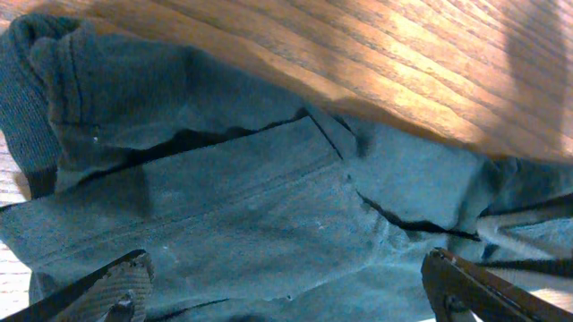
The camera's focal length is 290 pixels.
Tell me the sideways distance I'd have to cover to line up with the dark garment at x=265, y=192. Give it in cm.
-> left: 1.0 cm
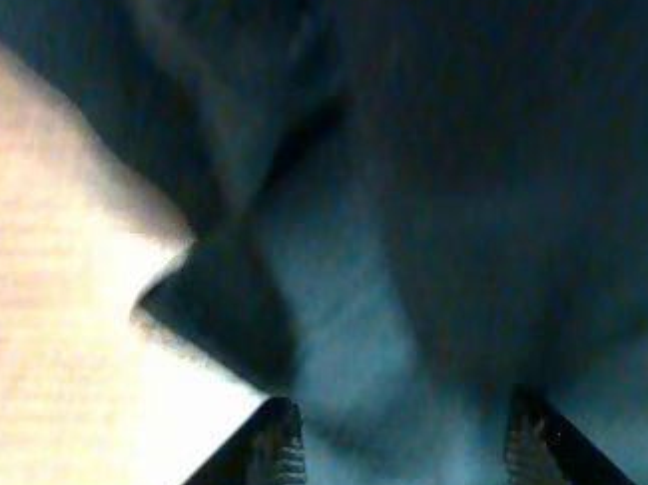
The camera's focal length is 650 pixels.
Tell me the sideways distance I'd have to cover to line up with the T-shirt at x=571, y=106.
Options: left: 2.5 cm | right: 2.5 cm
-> right: 2.5 cm
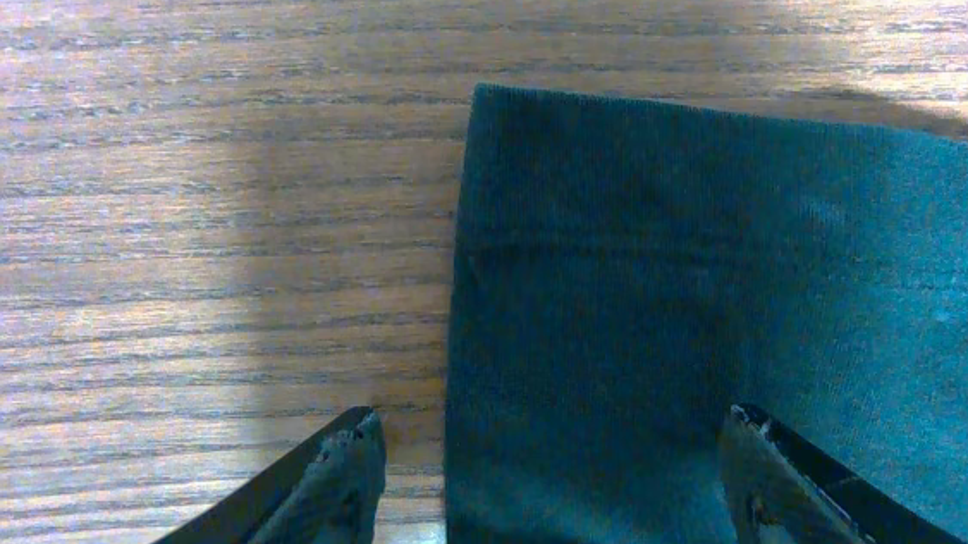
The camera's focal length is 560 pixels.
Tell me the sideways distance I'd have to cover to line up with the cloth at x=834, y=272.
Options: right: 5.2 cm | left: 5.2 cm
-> right: 5.2 cm
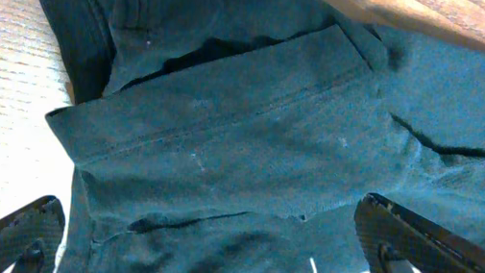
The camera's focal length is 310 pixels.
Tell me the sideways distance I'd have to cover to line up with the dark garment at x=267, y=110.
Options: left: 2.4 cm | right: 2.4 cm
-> right: 2.4 cm
